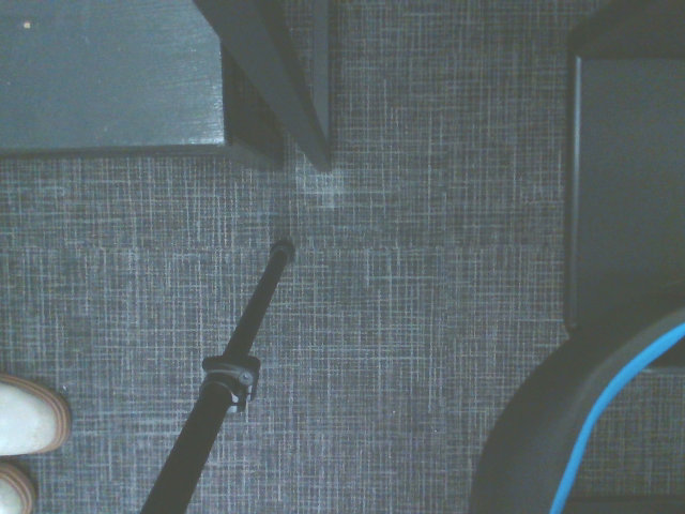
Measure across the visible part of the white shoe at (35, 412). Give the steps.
True span ≈ 8.7 cm
Edges: (35, 383), (35, 452)
Span in the image = 452 - 383 = 69 px
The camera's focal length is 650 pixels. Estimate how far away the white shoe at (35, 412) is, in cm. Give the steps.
Depth = focal length · true span / span in the image = 650 · 8.7 / 69 = 82.0 cm
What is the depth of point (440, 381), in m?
0.821
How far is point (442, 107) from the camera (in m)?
0.800
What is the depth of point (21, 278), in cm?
83.9
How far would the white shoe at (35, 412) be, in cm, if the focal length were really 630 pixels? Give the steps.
Depth = focal length · true span / span in the image = 630 · 8.7 / 69 = 79.4 cm
